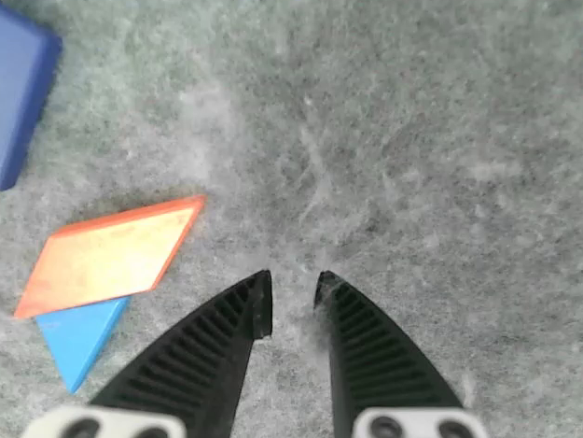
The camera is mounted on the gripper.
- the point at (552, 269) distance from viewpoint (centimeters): 13
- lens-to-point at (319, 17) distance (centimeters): 11
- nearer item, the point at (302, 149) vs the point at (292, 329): point at (302, 149)
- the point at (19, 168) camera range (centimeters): 13
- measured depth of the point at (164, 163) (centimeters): 13
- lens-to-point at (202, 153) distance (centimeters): 13
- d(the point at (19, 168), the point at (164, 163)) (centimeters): 4
